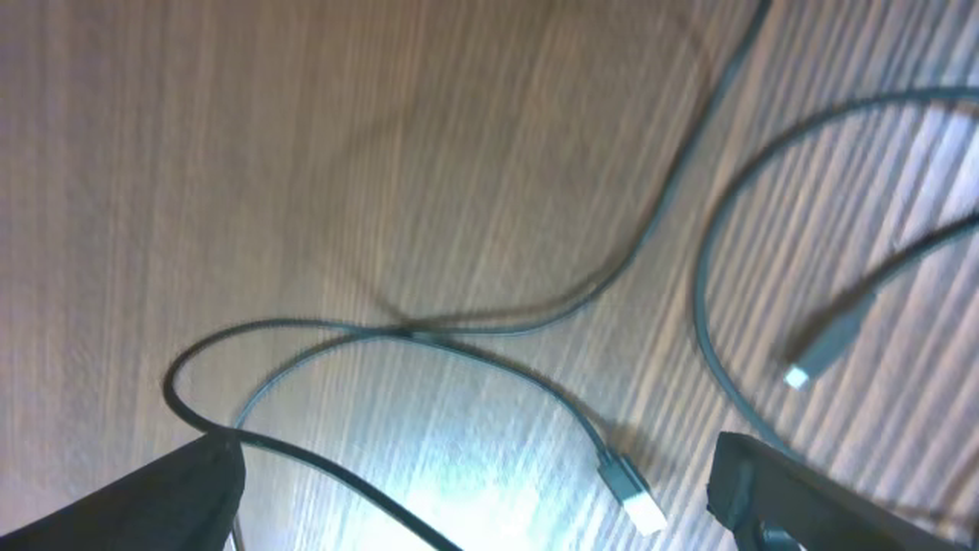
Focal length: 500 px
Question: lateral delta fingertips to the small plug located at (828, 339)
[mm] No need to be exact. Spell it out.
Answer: Right by one hundred twenty-two millimetres

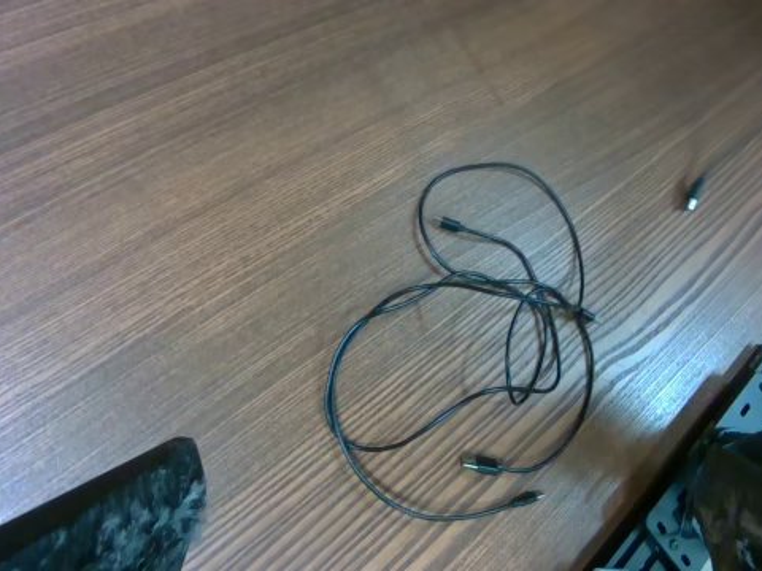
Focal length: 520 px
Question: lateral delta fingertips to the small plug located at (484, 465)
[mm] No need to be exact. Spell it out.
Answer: Right by twenty-two millimetres

